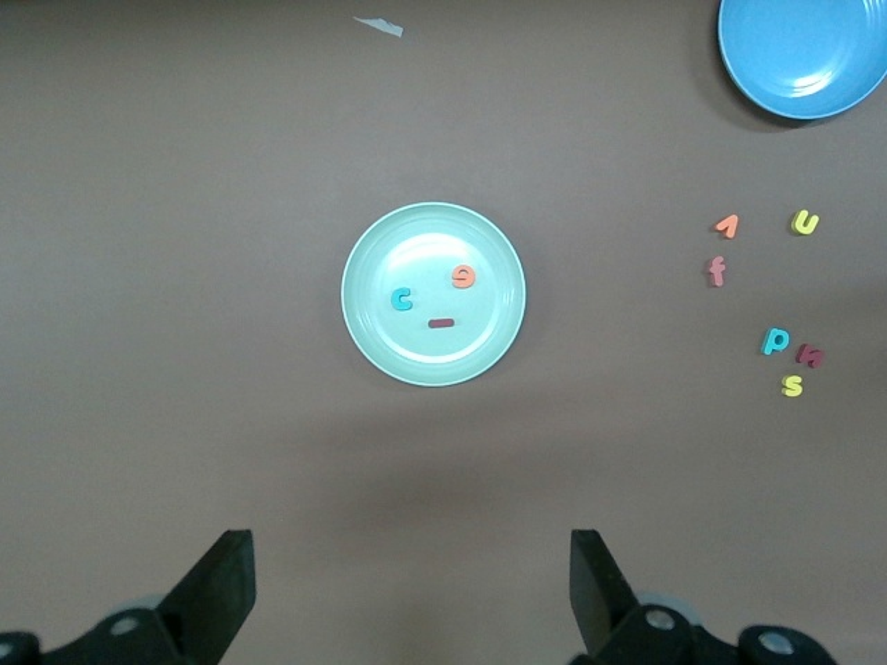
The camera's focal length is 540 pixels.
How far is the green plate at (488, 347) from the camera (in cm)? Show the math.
True size: about 19.8 cm
Edges: (433, 202), (433, 387)
Size in the image = 387 - 202 = 185 px
Distance = focal length * true size / size in the image = 540 * 19.8 / 185 = 57.8 cm
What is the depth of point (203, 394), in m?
0.604
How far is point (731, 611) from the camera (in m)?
0.648
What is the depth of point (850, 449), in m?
0.632
